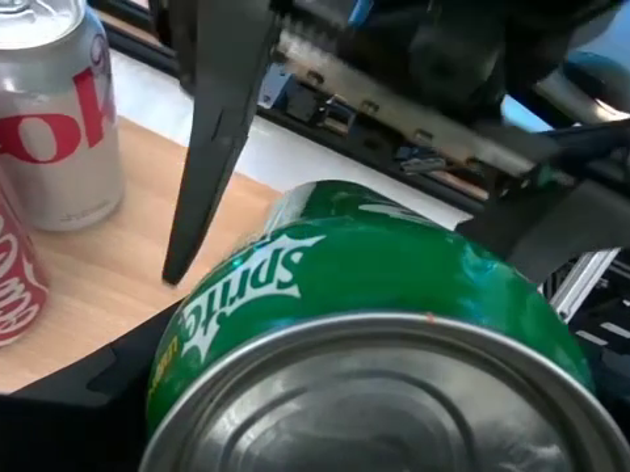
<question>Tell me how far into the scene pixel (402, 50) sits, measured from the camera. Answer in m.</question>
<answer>Around 0.131 m.</answer>
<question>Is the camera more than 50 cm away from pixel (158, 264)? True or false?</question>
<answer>False</answer>
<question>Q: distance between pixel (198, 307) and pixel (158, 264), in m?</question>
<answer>Estimated: 0.193 m.</answer>
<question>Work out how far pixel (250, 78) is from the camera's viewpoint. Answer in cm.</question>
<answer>11.6 cm from the camera.</answer>
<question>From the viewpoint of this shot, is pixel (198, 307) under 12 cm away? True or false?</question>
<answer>True</answer>
